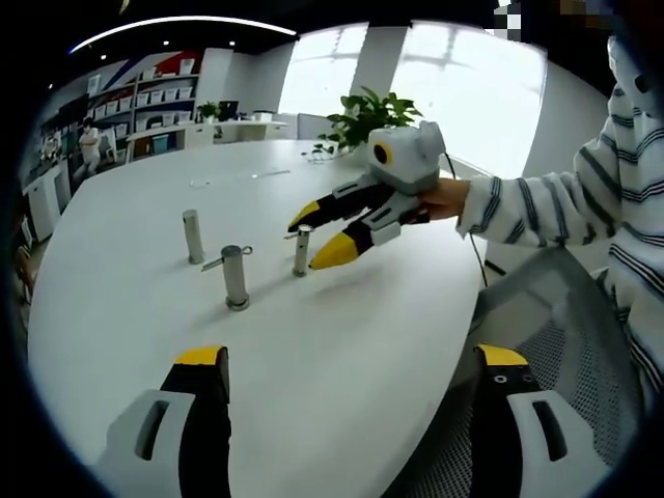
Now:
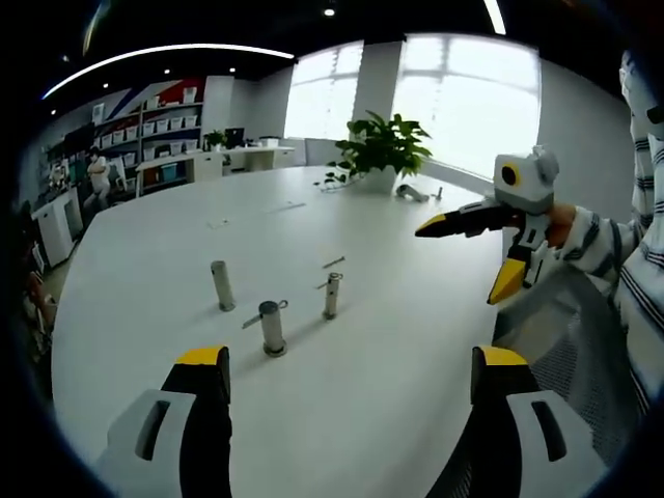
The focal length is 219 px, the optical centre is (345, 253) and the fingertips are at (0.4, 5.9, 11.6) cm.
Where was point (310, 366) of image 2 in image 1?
[273, 323]
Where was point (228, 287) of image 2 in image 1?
[198, 237]
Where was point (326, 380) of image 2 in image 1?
[288, 338]
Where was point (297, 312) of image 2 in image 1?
[265, 268]
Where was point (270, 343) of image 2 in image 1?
[232, 295]
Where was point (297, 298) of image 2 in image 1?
[267, 254]
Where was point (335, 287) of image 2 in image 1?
[305, 240]
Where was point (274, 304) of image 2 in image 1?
[237, 248]
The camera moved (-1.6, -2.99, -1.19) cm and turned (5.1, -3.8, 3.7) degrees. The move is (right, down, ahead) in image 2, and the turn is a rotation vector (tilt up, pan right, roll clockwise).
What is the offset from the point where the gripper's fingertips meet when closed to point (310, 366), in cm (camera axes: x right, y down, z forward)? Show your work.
Same point in image 1: (273, 323)
Lens distortion: too large to triangulate
Estimated depth ≈ 20.8 cm
Right of the camera ≈ -3.7 cm
Down from the camera ≈ 12.0 cm
From the fingertips = (right, down, depth) - fingertips = (-3.7, 12.0, 20.8) - (0.4, 5.9, 11.6) = (-4.1, 6.1, 9.2) cm
Would the fingertips close on that exact spot? no
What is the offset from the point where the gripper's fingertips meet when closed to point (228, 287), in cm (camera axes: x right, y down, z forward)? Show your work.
Same point in image 1: (198, 237)
Lens distortion: too large to triangulate
Estimated depth ≈ 24.4 cm
Right of the camera ≈ -14.7 cm
Down from the camera ≈ 4.3 cm
From the fingertips = (right, down, depth) - fingertips = (-14.7, 4.3, 24.4) - (0.4, 5.9, 11.6) = (-15.1, -1.6, 12.8) cm
Would the fingertips close on that exact spot? no
